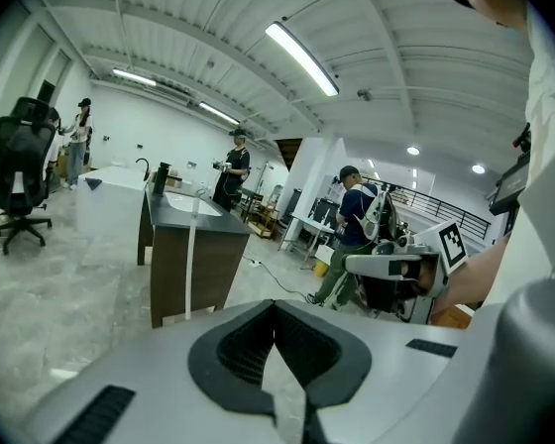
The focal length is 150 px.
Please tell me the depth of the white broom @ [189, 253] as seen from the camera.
48.7 cm
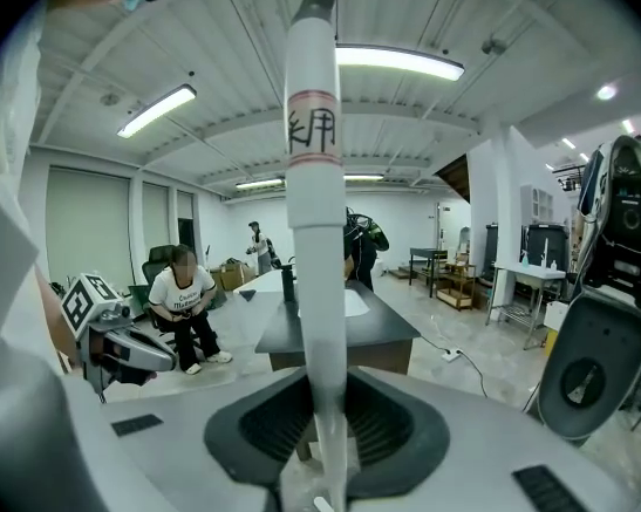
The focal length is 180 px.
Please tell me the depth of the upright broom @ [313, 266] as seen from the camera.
7.0 cm
